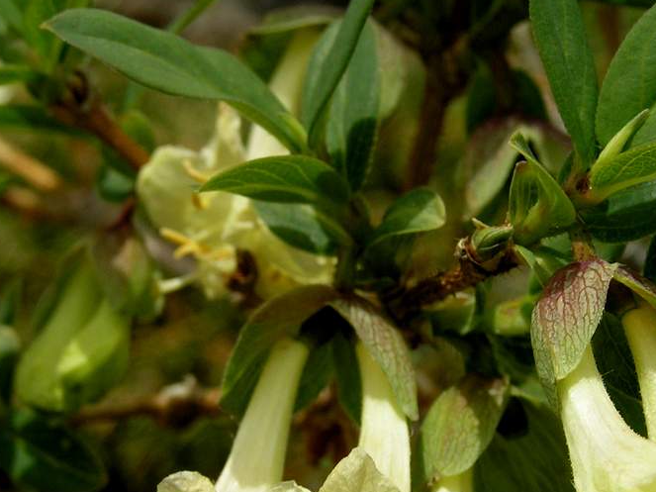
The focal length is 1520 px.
Depth-wise, of the spot at pixel 424,214 and the green bud located at 75,345, the nearer is the spot at pixel 424,214.
The distance from the camera to the green leaf located at 176,67 is 0.12m.
The camera sees the spot at pixel 405,303 at a depth of 0.13m.
In this image, the depth of the spot at pixel 351,255 is roughly 0.13m.
Seen from the camera, the spot at pixel 623,99 lies at a depth of 0.11m.
